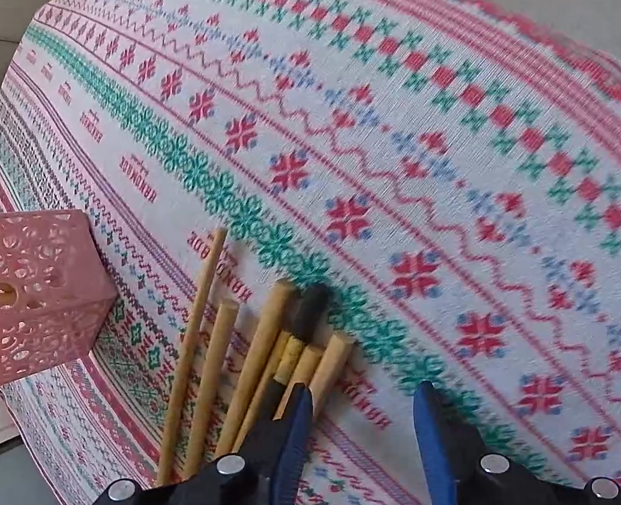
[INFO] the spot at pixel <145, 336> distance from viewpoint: 183 millimetres
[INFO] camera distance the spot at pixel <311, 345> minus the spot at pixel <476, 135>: 31 millimetres
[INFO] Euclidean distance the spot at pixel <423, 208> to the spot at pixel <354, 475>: 109 millimetres
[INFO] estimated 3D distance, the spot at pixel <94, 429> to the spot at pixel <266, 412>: 194 millimetres
